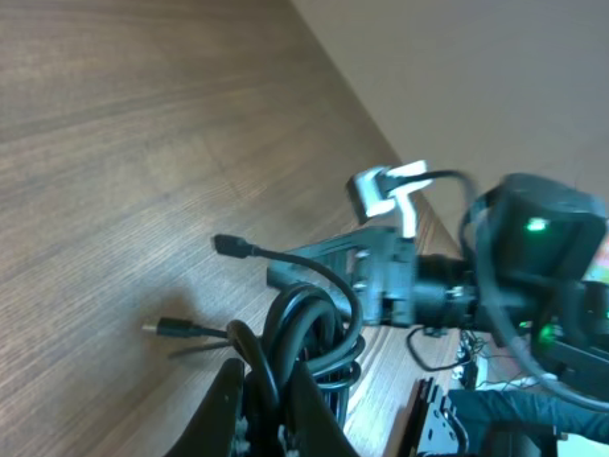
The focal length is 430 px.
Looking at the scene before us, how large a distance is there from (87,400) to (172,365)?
7.5 cm

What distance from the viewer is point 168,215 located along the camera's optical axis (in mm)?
417

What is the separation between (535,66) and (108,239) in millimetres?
744

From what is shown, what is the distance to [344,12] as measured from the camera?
841 millimetres

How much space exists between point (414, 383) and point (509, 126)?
50.2 cm

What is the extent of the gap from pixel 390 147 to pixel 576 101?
318 mm

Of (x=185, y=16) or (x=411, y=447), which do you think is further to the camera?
(x=185, y=16)

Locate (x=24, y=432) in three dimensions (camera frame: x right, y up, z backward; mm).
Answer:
(-182, -133, -261)

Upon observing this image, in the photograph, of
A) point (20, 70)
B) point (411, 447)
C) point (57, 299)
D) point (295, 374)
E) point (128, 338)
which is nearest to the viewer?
point (295, 374)

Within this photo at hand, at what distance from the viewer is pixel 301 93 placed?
72.3 centimetres

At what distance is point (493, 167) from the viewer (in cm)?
84.8

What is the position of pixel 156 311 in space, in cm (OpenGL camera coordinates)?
(-13.0, -7.2, -36.5)

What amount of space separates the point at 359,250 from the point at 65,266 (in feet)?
0.75

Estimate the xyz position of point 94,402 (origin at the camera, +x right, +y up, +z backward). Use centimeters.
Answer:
(-15.3, -12.7, -29.8)

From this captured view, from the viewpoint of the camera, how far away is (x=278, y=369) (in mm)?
90

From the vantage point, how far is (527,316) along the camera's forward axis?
31.9cm

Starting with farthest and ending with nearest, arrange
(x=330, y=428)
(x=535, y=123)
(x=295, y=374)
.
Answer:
(x=535, y=123) > (x=295, y=374) > (x=330, y=428)

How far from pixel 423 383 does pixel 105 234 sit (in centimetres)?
47.6

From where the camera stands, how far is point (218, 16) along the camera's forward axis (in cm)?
63.8

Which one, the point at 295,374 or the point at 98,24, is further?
the point at 98,24

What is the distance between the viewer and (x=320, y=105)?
0.75 meters

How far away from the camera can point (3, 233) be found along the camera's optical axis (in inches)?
11.78

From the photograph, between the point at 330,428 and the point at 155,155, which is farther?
the point at 155,155
